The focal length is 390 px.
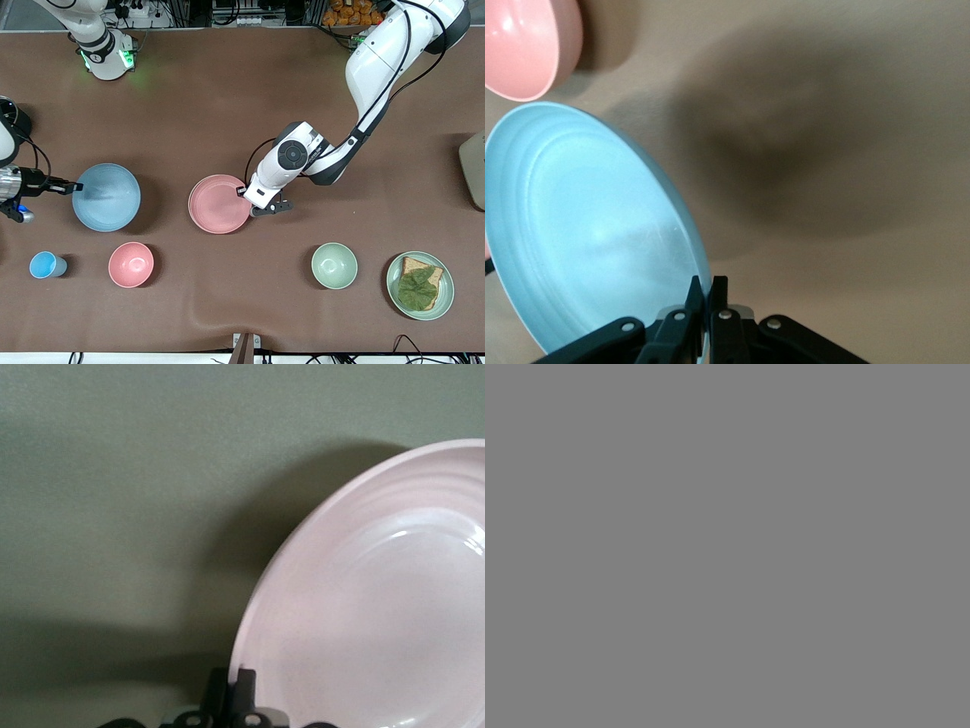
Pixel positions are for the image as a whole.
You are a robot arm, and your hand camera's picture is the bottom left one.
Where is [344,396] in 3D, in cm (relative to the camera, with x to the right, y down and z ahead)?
(4.5, -6.5, 16.8)

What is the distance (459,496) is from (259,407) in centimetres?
11.0

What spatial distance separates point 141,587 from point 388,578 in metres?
0.124

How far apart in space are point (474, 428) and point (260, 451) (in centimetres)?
10.8

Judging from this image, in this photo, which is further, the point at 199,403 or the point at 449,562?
the point at 449,562

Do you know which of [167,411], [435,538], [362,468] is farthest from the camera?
[435,538]

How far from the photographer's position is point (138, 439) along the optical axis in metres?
0.155

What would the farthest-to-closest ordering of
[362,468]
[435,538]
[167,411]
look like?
[435,538]
[362,468]
[167,411]

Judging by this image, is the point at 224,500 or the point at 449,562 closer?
the point at 224,500

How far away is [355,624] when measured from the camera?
0.670 feet

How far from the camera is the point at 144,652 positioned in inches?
6.76

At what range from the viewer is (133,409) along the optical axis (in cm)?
15.2

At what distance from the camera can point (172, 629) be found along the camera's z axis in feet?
0.566

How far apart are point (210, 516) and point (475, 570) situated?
14.7cm

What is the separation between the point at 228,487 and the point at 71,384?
0.229 ft

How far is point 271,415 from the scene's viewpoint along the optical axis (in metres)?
0.163

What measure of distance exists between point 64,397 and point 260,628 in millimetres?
125

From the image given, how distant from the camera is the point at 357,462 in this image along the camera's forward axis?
175 millimetres

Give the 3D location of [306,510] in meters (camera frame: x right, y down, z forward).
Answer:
(0.029, -0.016, 0.175)

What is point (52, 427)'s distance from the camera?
0.148 meters

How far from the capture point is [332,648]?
0.204 metres

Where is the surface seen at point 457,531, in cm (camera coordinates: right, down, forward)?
(11.3, -0.8, 19.8)

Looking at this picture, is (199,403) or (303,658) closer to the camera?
(199,403)
